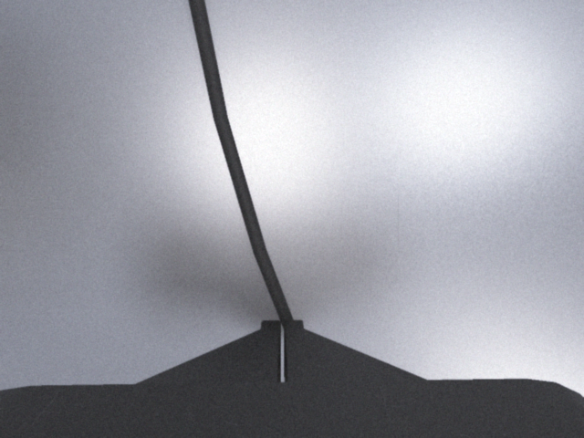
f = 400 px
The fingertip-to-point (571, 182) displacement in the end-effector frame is 9.6 centimetres right, 5.0 centimetres up and 1.0 centimetres forward.
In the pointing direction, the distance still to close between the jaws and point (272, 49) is 0.7 centimetres.
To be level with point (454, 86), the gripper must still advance 0.9 centimetres.
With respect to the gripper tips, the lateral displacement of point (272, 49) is 0.2 centimetres left.
